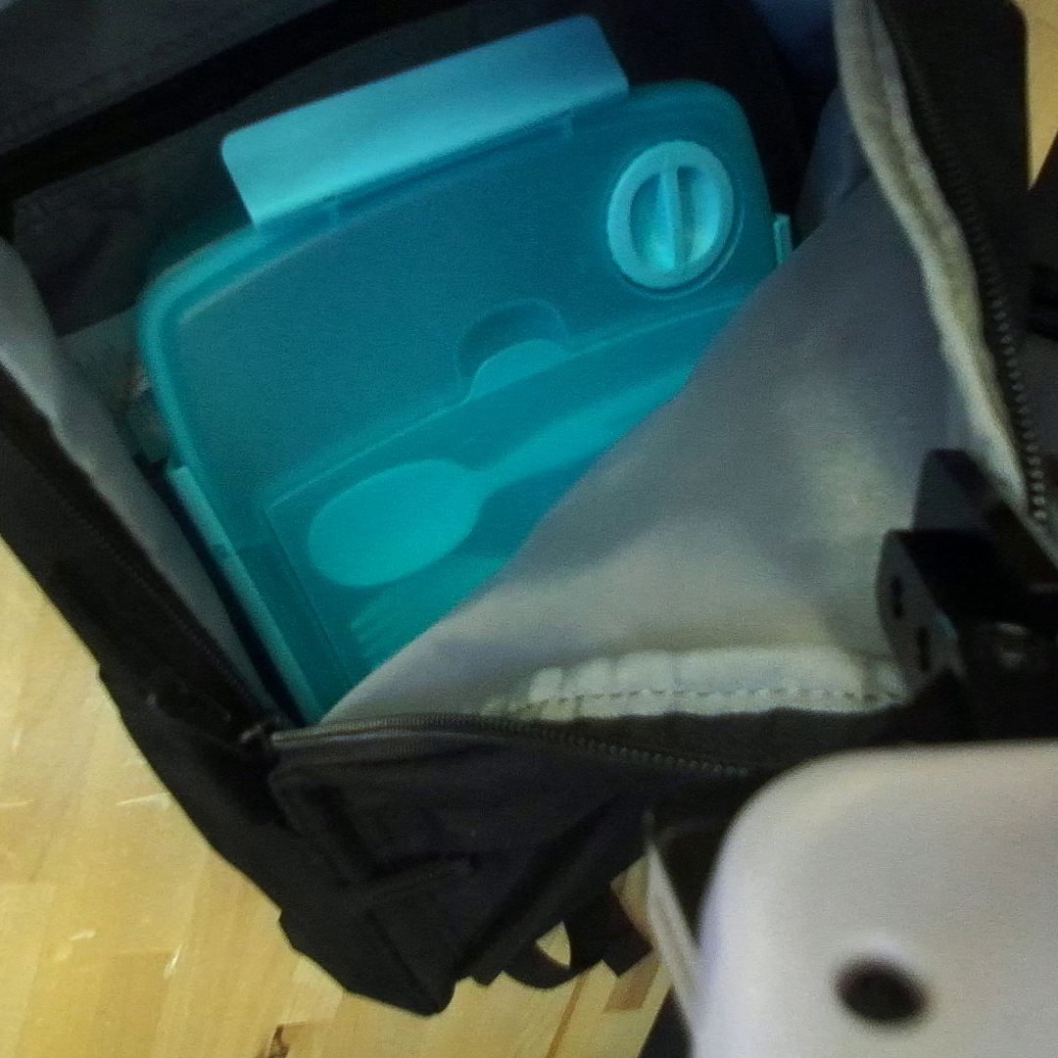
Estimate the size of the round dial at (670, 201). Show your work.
Real span ≈ 4.2 cm
Edges: (670, 141), (670, 288)
Span in the image = 288 - 141 = 147 px
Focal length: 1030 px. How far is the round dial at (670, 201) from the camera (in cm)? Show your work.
Distance = focal length * real span / span in the image = 1030 * 4.2 / 147 = 29.4 cm
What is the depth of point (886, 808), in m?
0.07
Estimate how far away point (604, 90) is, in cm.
28.2
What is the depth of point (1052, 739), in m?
0.10
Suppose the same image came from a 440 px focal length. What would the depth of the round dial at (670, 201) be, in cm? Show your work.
Distance = focal length * real span / span in the image = 440 * 4.2 / 147 = 12.6 cm
